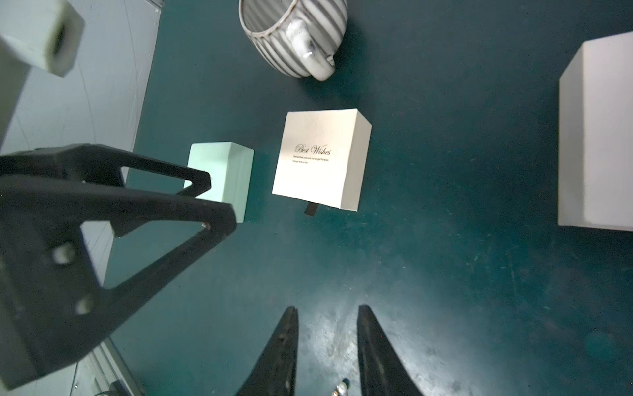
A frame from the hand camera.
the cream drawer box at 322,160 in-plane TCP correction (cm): 0.2 to the left and 2.6 up
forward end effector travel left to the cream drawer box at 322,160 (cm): 12.7
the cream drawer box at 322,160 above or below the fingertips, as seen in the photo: above
